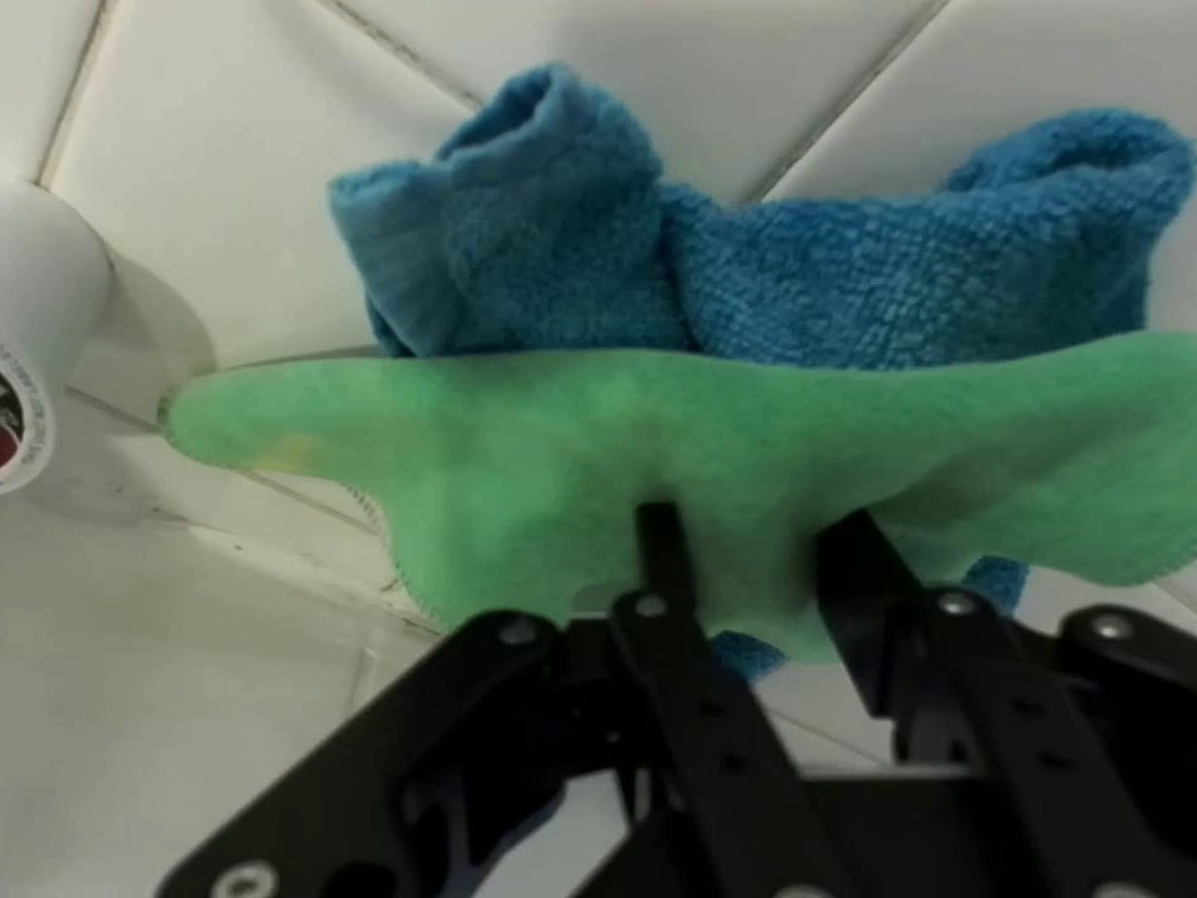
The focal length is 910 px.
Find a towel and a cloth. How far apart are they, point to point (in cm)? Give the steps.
Towel: pixel (732, 450), depth ≈ 14.8 cm
Cloth: pixel (807, 281), depth ≈ 15.8 cm
Offset across the image ≈ 3.3 cm
Depth offset = 15.8 − 14.8 = 1.0 cm
Straight-line distance = √(offset across the image² + depth offset²) = √(3.3² + 1.0²) = 3.4 cm
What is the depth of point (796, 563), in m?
0.165
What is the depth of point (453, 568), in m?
0.176
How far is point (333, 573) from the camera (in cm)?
25.6
